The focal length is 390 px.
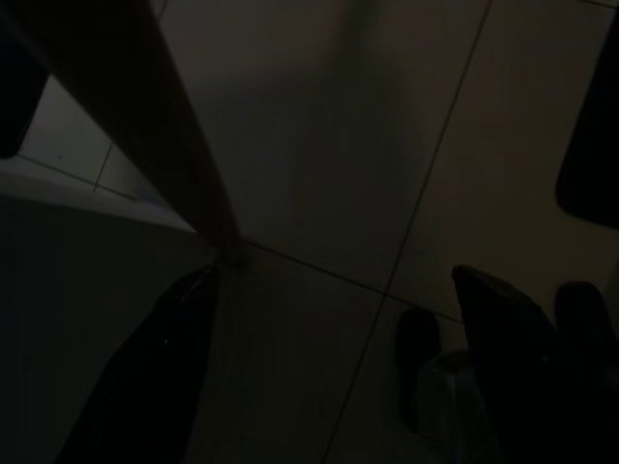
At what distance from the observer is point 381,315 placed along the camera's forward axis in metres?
0.69

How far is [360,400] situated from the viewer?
0.68 m

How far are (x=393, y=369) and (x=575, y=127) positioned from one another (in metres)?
0.54

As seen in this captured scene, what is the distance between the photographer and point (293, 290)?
71.3cm

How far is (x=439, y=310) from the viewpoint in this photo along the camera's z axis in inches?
26.64

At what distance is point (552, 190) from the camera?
67.4cm

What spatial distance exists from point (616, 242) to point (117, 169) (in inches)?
37.10

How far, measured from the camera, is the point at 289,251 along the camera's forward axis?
720mm

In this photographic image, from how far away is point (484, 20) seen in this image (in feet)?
2.33

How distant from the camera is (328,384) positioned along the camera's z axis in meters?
0.69

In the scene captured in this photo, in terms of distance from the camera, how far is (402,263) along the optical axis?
692 mm

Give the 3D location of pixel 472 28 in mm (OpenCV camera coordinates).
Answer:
(304, -385, 711)

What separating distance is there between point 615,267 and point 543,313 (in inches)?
29.09

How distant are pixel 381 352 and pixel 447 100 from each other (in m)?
0.48

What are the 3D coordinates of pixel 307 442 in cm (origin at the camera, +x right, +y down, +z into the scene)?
(-0.5, 37.3, 68.5)

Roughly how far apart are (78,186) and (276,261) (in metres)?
0.45

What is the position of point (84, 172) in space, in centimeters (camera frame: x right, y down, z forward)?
(-46.7, -12.8, 79.1)

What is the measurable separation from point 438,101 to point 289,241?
380 mm
